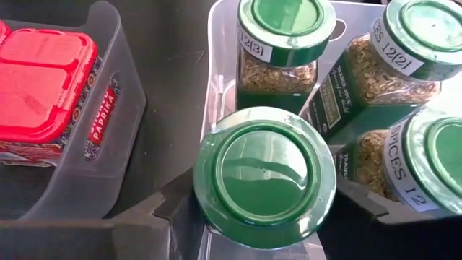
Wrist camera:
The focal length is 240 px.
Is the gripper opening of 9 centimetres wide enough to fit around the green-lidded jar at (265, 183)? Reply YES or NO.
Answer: YES
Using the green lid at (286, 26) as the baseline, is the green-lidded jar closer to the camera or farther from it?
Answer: closer
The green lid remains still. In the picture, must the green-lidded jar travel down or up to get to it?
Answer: up
